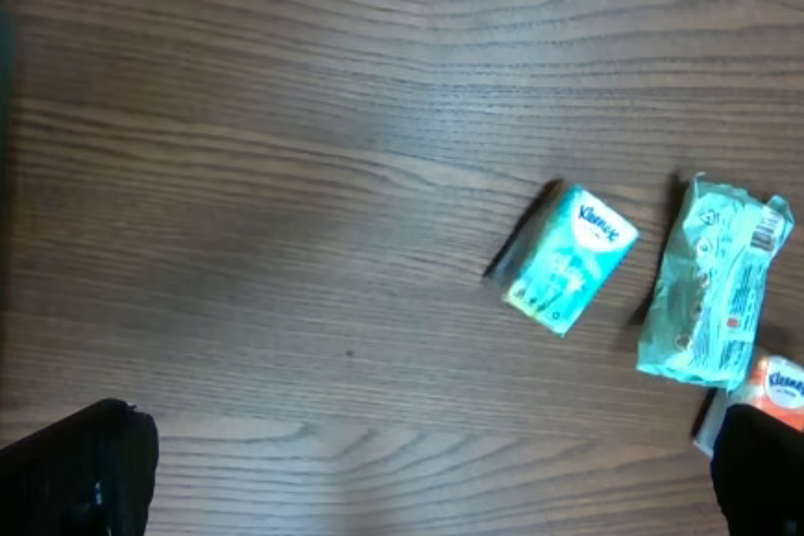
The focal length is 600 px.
The teal packet @ x=729, y=239 sits 30.4 centimetres from the gripper's fingertips.
The arm's lateral step to align the jaws with the black barcode @ x=769, y=224 is 20.0 centimetres to the right.
The remaining forward travel before the fingers are even with the black barcode @ x=769, y=224 is 24.2 centimetres.
